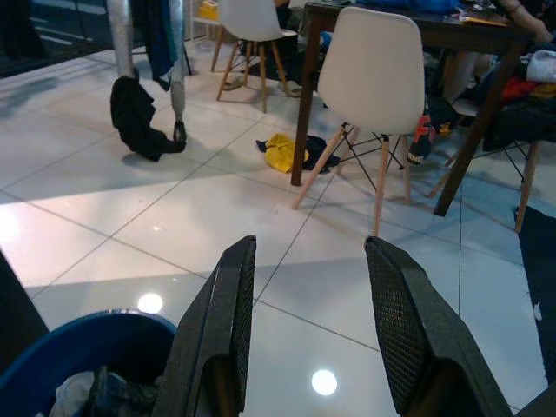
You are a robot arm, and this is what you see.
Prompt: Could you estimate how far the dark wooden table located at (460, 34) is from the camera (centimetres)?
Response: 96.9 cm

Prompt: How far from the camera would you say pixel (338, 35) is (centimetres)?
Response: 92.3 cm

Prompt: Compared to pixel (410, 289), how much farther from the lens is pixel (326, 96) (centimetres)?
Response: 100.4 cm

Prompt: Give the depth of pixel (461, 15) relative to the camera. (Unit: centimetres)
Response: 103.1 cm

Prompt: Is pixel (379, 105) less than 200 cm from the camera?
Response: Yes

